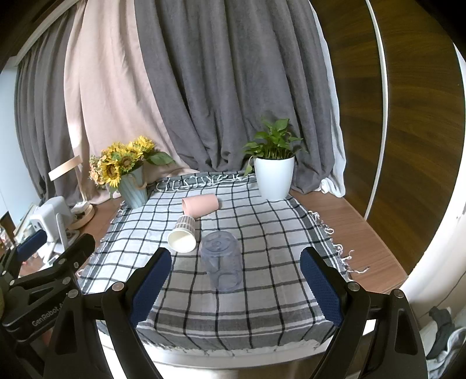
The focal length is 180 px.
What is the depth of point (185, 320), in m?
0.28
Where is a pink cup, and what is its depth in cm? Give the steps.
Location: (199, 205)
Edge pixels: (198, 195), (202, 215)
Apparent size = sqrt((202 - 198)^2 + (215 - 195)^2) = 20 px
True size ≈ 6.6 cm
Depth = focal length * true size / apparent size = 180 * 6.6 / 20 = 59.4 cm
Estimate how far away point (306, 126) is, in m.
0.54
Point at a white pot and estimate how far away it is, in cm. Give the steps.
Location: (274, 175)
Edge pixels: (256, 179), (291, 178)
Apparent size = sqrt((291 - 256)^2 + (179 - 178)^2) = 35 px
True size ≈ 12.0 cm
Depth = focal length * true size / apparent size = 180 * 12.0 / 35 = 61.7 cm
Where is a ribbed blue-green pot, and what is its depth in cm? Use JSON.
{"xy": [134, 198], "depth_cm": 64.4}
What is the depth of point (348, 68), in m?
0.37
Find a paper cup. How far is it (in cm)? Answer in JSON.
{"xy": [182, 240], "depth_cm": 42.8}
